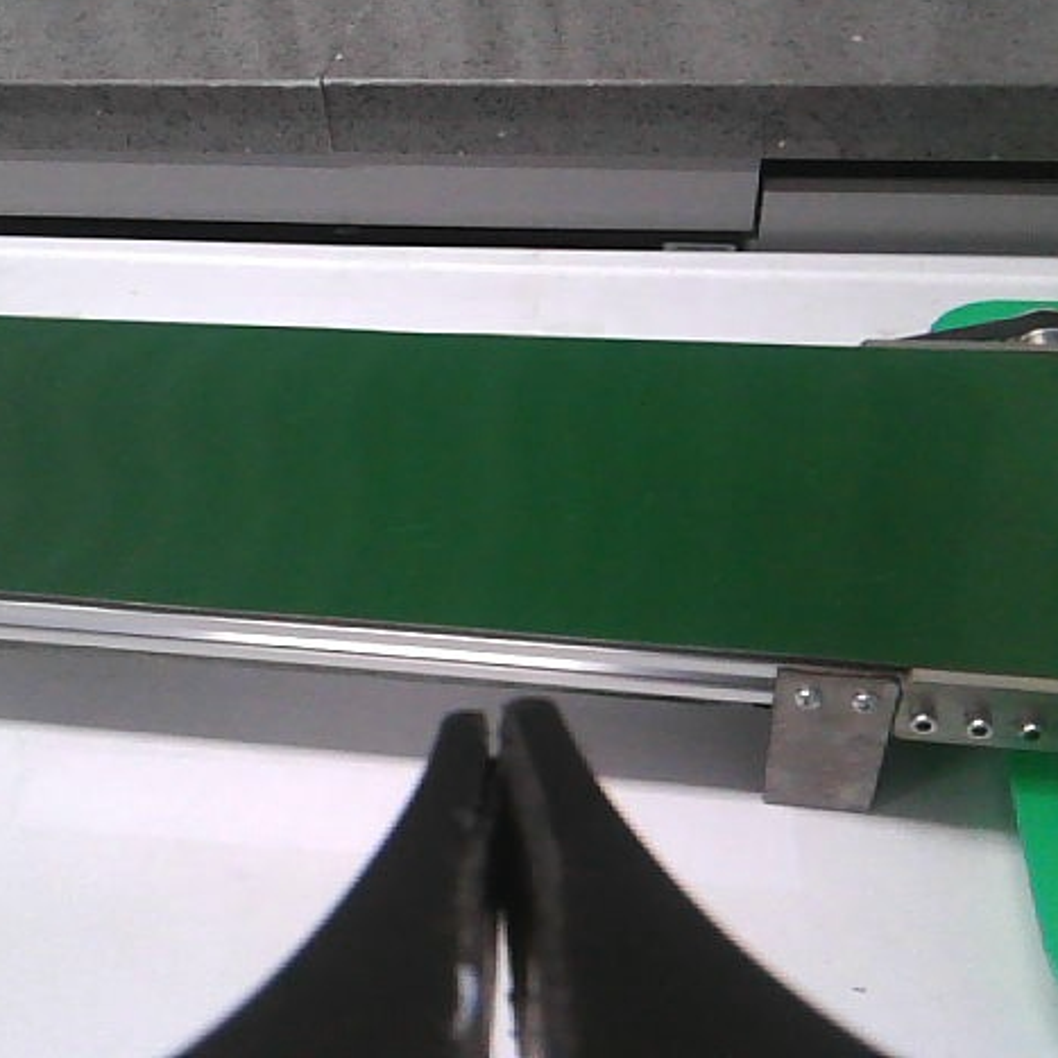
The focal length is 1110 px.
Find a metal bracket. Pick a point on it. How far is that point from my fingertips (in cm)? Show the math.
Where the fingertips would meet: pixel (517, 794), depth ≈ 11.7 cm
Metal bracket: pixel (830, 712), depth ≈ 33.0 cm
Forward = object depth - fingertip depth = 33.0 - 11.7 = 21.3 cm
Right of the fingertips ≈ 9.8 cm
Down from the fingertips ≈ 3.4 cm
Straight-line distance = sqrt(forward^2 + right^2 + down^2) = sqrt(21.3^2 + 9.8^2 + 3.4^2) = 23.7 cm
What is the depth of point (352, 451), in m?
0.402
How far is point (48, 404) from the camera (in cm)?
43.3
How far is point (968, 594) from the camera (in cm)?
33.5
